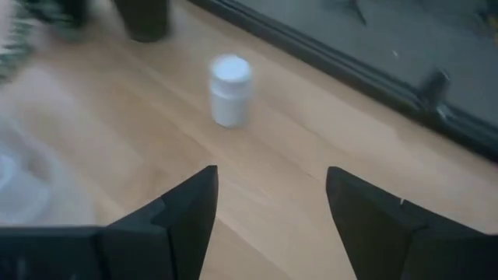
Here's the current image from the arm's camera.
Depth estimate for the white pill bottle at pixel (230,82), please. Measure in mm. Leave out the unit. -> 233
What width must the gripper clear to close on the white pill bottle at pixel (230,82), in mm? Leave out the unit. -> 42
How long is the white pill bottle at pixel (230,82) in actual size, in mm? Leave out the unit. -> 78
